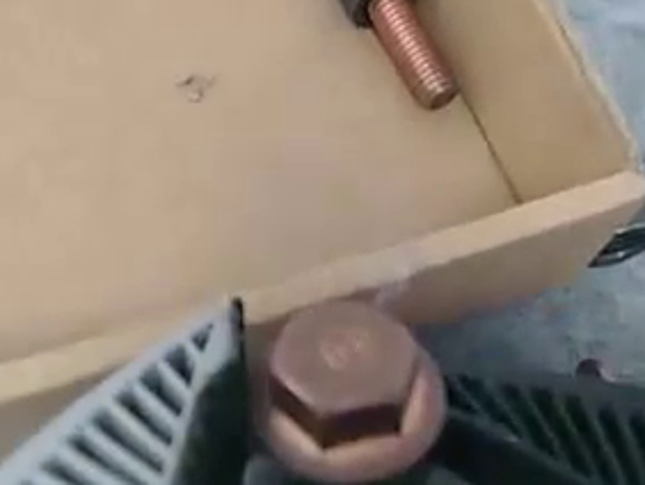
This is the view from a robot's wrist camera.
Judging from the image, how far is the surface at (325, 225) from the surface at (56, 326) (centimetres)?
Answer:
Approximately 5.7 centimeters.
Depth estimate for the surface at (156, 282), please. [centimetres]
Answer:
Approximately 20.5 centimeters.
distance camera the surface at (56, 326)
[centimetres]
Answer:
Approximately 20.0 centimeters.
Let me know the depth of the surface at (261, 186). [centimetres]
Answer:
Approximately 21.7 centimeters.
Let me know the depth of the surface at (90, 149). [centimetres]
Answer:
Approximately 21.4 centimeters.
How far is the surface at (156, 282) located from the surface at (90, 149) (centimetres)?
Answer:
Approximately 3.2 centimeters.
How far away does the surface at (53, 83) sit from the point where this was shot (centimetres)?
Answer:
Approximately 21.8 centimeters.
What's the distance to the surface at (325, 225) from the camera position (centimetres)?
Answer:
Approximately 21.5 centimeters.
